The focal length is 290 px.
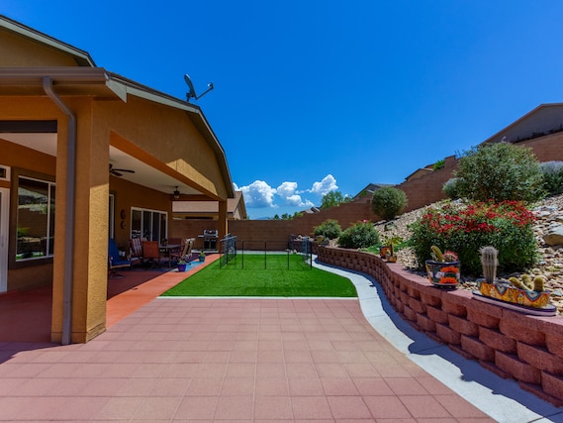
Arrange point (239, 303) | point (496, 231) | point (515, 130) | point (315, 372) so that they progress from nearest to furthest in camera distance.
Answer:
point (315, 372) → point (496, 231) → point (239, 303) → point (515, 130)

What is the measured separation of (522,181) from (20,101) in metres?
12.6

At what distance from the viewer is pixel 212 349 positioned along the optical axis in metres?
3.81

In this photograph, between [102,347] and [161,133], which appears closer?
[102,347]

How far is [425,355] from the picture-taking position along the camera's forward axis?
3680 millimetres

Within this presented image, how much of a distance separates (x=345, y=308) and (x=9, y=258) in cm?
729

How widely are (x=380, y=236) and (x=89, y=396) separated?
38.5ft

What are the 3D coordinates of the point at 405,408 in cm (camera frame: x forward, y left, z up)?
(265, -108, -174)

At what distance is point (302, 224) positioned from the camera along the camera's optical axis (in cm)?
1912

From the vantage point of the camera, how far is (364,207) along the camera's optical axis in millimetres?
18701

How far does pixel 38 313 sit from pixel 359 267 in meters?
8.08

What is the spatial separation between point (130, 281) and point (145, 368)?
545 centimetres

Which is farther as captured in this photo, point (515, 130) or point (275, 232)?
point (515, 130)

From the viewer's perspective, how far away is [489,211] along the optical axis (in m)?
5.31

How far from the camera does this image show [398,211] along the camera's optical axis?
56.1ft

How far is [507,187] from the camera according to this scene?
977cm

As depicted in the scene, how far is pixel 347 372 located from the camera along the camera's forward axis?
3.27m

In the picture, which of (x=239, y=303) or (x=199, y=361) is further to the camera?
(x=239, y=303)

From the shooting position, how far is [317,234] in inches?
613

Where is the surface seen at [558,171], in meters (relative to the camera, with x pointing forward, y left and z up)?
(10.33, -9.29, 1.33)

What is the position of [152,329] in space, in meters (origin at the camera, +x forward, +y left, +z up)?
(4.50, 2.01, -1.83)

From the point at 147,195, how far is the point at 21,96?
909 cm

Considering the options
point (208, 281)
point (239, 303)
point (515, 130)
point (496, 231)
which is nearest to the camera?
point (496, 231)
